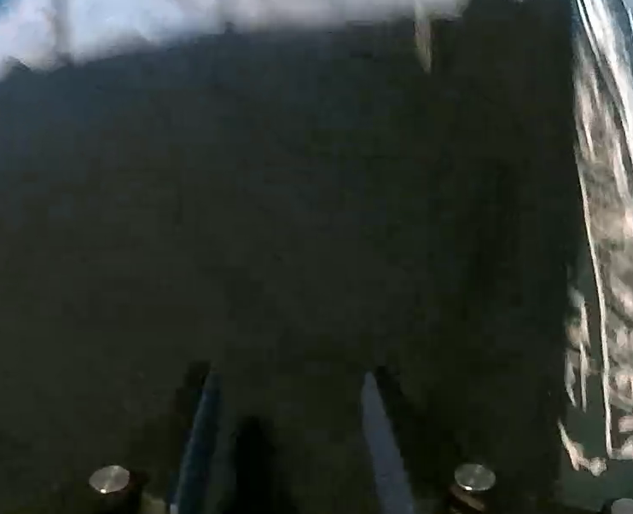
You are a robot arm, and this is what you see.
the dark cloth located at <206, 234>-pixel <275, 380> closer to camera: Pixel <275, 380>
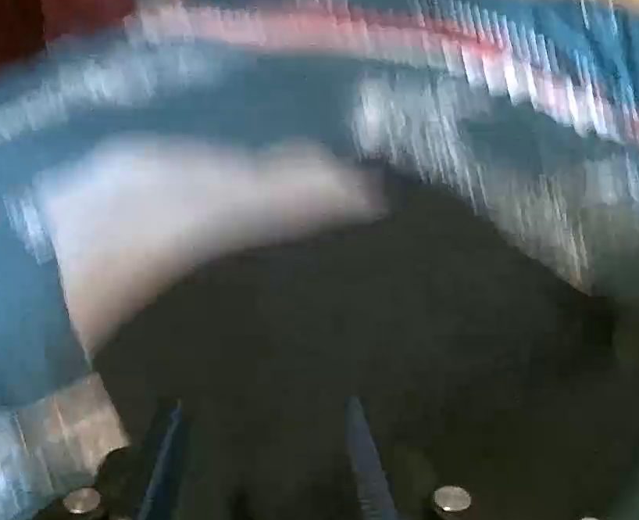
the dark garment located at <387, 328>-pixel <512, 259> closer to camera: The dark garment located at <387, 328>
